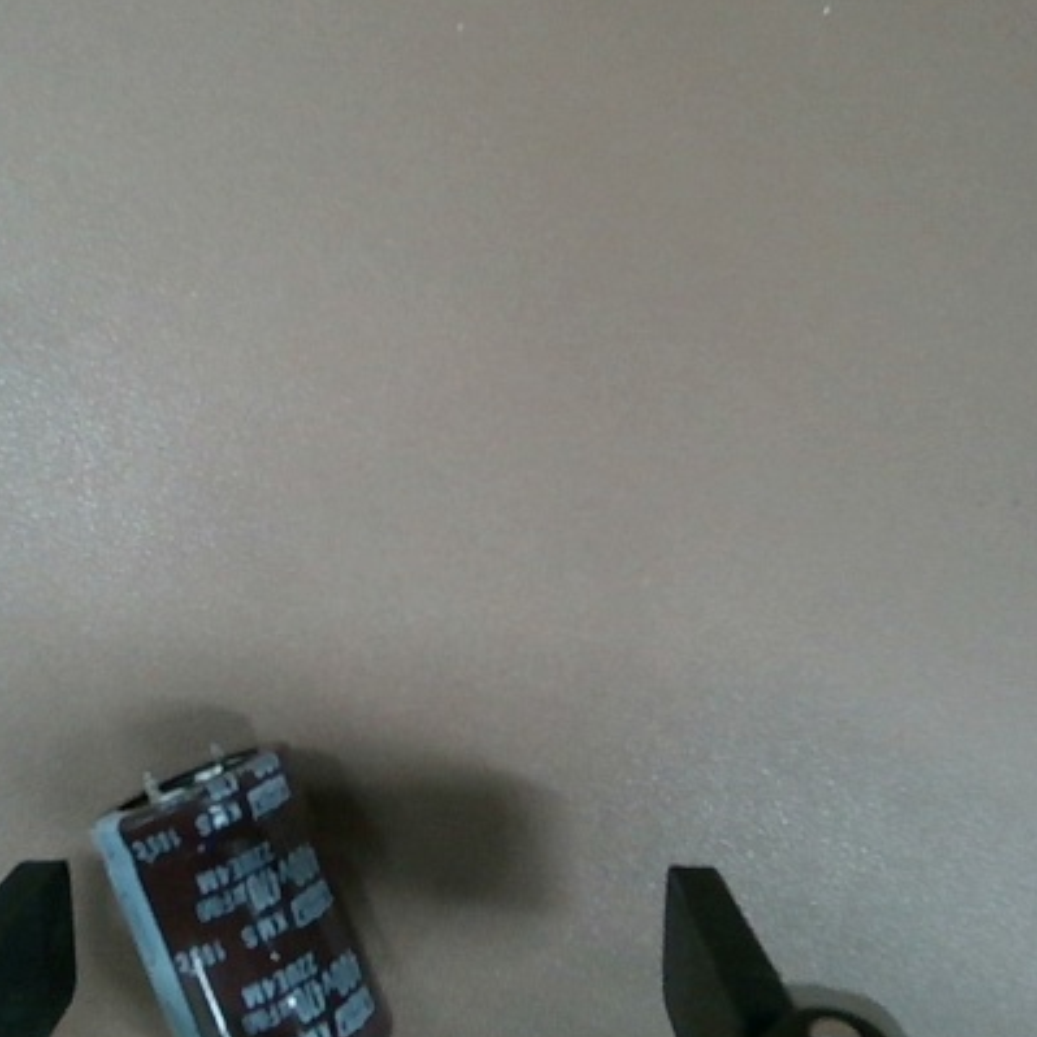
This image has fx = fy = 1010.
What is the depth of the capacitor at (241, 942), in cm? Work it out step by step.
Physical size ≈ 2.7 cm
Edge pixels: (150, 979), (339, 904)
Size in pixels = sqrt((339 - 150)^2 + (979 - 904)^2) = 203 px
Depth = focal length * physical size / size in pixels = 1010 * 2.7 / 203 = 13.4 cm
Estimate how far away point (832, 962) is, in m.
0.175
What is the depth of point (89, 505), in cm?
16.3
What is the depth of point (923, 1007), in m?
0.177
